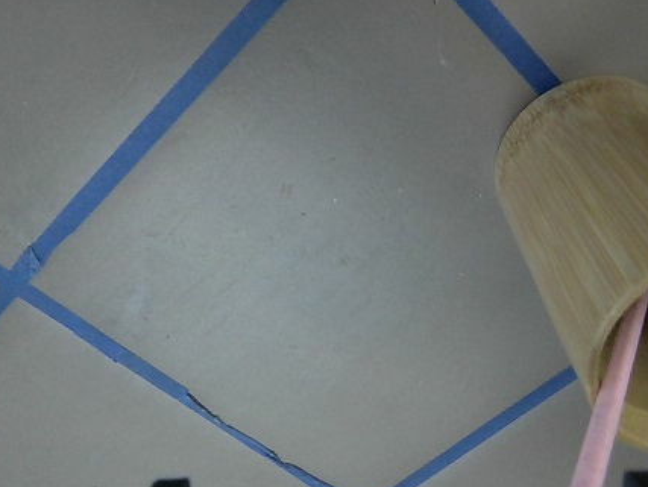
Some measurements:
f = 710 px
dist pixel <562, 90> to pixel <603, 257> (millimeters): 107
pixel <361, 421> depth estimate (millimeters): 387
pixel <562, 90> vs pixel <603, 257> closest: pixel <603, 257>
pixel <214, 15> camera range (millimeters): 275
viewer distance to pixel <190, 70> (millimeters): 287
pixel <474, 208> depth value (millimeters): 318
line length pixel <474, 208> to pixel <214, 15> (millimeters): 139
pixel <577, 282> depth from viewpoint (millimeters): 209
